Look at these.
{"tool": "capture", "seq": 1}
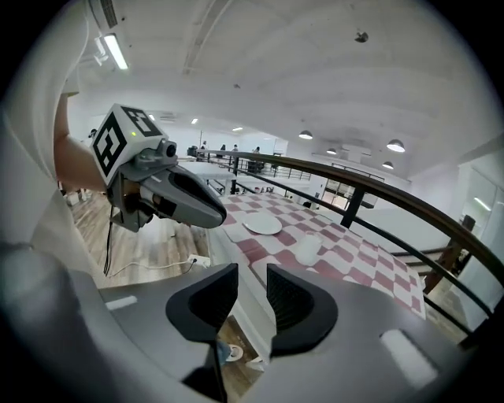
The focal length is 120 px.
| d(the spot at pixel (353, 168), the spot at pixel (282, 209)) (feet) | 19.8 |
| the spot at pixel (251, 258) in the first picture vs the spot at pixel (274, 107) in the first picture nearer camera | spot at pixel (251, 258) in the first picture |
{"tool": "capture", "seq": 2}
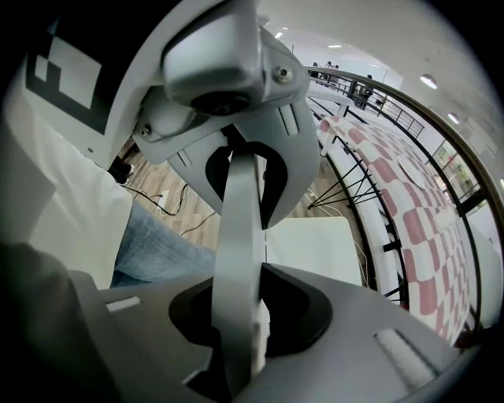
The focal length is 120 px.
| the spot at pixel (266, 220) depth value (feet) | 0.4 |
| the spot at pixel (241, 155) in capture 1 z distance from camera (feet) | 4.4 |
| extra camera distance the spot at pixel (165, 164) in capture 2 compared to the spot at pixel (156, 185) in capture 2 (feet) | 0.6 |
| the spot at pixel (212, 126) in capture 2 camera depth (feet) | 0.2 |
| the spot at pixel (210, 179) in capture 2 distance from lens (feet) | 0.3 |
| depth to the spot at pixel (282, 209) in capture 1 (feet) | 2.1 |
